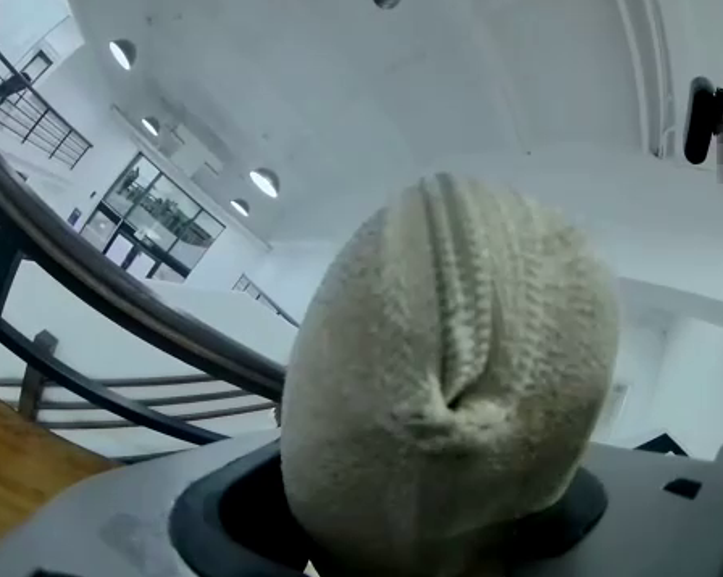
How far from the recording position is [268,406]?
6.733 ft

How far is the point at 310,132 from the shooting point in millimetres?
3680

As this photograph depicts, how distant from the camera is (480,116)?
2091 millimetres

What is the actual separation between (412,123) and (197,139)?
500.8cm

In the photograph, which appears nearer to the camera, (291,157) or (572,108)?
(572,108)

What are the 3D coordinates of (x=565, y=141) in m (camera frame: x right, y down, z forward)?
(1.876, -1.450, 1.663)

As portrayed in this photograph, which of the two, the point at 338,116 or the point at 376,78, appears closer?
the point at 376,78

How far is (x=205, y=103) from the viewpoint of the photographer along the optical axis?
393.4 centimetres

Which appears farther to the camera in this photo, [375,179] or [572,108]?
[375,179]

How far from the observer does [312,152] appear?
4.073 meters

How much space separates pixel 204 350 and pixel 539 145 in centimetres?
296.6

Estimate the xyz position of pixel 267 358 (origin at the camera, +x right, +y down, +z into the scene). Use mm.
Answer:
(-212, 153, 520)

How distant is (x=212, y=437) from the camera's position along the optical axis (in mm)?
461

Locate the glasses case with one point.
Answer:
(449, 377)

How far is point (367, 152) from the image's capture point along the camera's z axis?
11.378 feet

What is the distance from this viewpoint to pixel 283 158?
4577 mm

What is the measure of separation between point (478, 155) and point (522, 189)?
0.965 metres

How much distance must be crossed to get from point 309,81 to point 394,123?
4.445 ft
